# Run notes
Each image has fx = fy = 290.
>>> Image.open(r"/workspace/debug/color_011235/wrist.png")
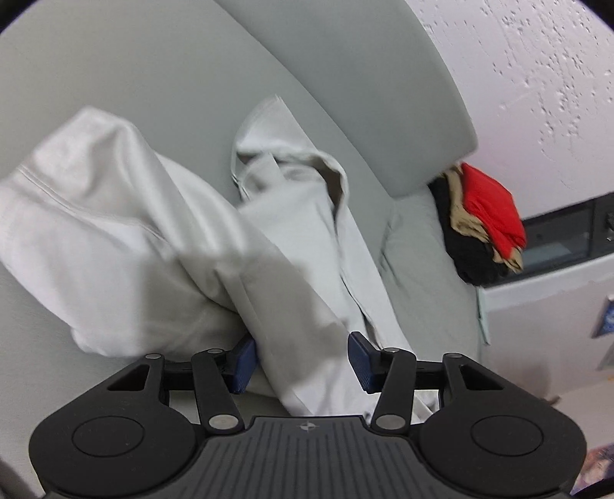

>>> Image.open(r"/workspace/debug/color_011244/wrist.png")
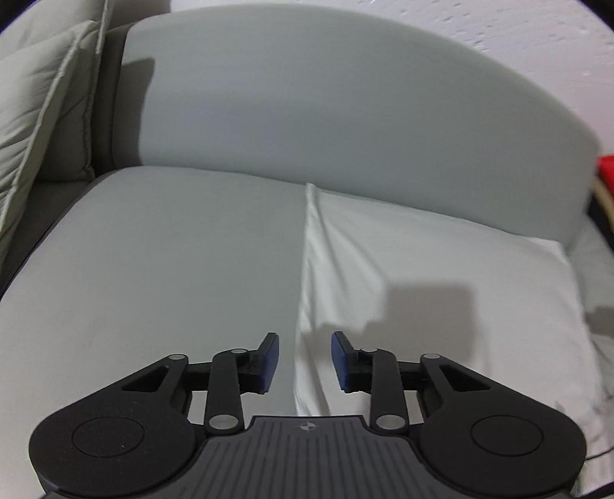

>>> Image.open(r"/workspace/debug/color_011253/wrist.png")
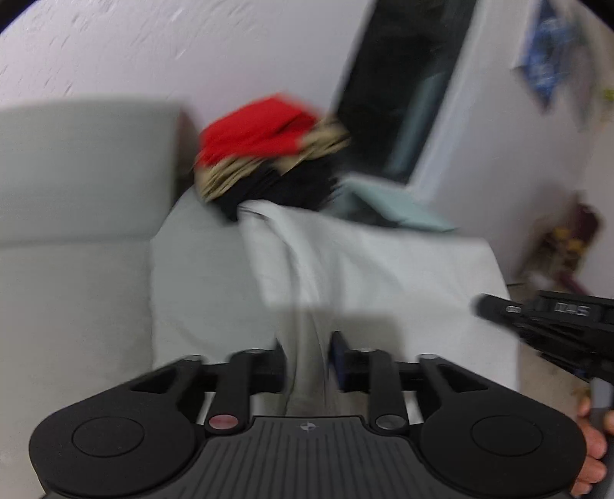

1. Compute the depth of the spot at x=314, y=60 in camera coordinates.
Its depth is about 48.6 cm.
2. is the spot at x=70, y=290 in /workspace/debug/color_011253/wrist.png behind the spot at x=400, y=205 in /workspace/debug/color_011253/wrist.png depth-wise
No.
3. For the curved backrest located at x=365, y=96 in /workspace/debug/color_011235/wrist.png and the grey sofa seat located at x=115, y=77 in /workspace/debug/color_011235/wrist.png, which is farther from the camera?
My answer is the curved backrest.
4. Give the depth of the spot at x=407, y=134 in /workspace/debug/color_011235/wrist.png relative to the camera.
47.5 cm or so.
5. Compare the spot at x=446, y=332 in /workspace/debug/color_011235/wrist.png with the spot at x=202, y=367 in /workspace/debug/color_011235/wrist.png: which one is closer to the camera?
Going with the spot at x=202, y=367 in /workspace/debug/color_011235/wrist.png.
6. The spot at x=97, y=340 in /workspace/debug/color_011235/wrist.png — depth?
It's about 9.3 cm away.
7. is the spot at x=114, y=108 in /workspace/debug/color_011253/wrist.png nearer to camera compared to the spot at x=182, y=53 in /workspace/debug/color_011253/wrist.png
Yes.
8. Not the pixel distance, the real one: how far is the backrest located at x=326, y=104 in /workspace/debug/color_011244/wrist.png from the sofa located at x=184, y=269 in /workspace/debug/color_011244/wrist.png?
roughly 26.1 cm
